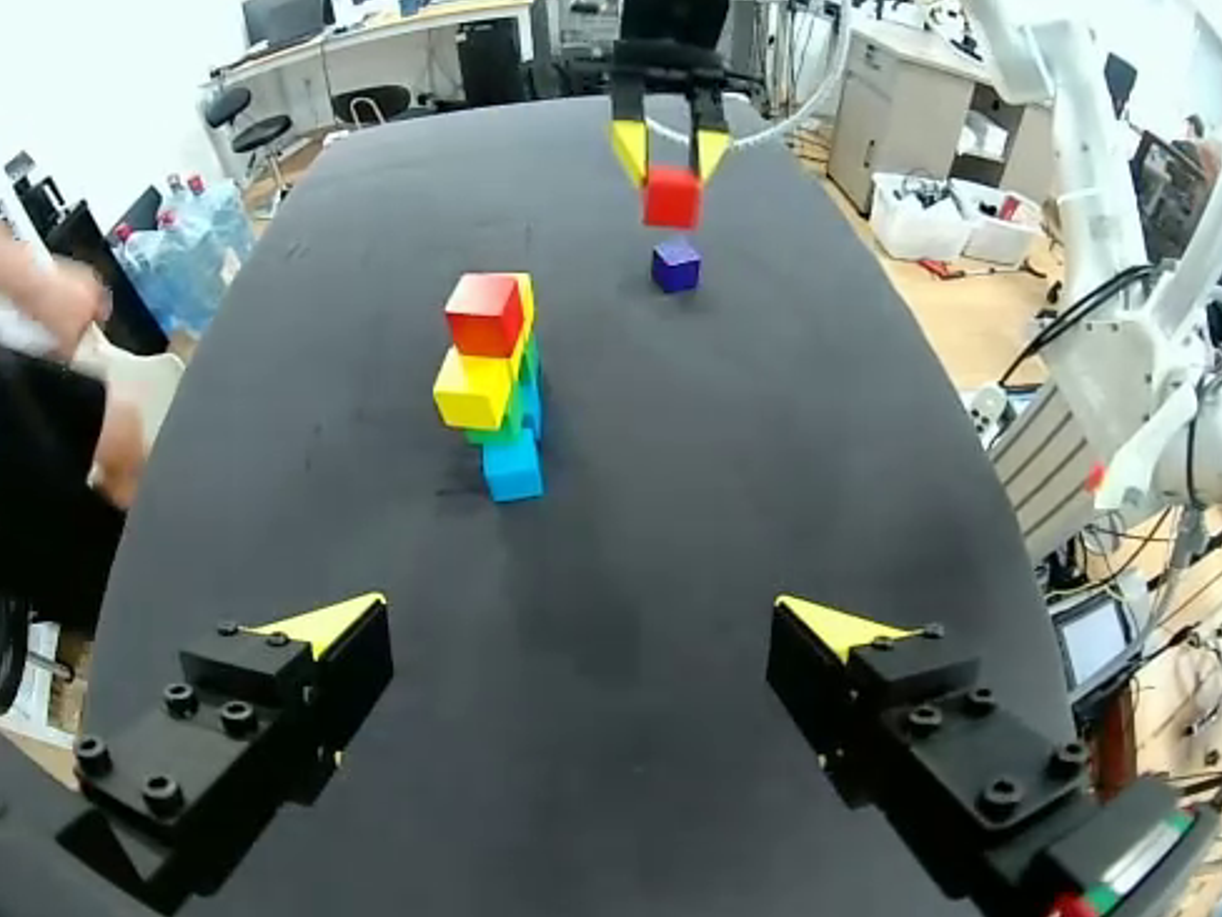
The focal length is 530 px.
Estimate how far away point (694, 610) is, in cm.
26.7
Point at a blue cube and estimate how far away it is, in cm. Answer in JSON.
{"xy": [512, 464], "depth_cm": 29.6}
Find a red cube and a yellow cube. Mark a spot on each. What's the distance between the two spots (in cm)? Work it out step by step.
Red cube: pixel (484, 311), depth ≈ 24.5 cm
Yellow cube: pixel (472, 387), depth ≈ 25.6 cm
Offset across the image ≈ 3.6 cm
Depth offset = 25.6 − 24.5 = 1.1 cm
Distance = √(offset across the image² + depth offset²) = √(3.6² + 1.1²) = 3.8 cm
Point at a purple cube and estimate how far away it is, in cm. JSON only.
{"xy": [679, 261], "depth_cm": 40.1}
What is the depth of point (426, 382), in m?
0.38
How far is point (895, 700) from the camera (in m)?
0.06
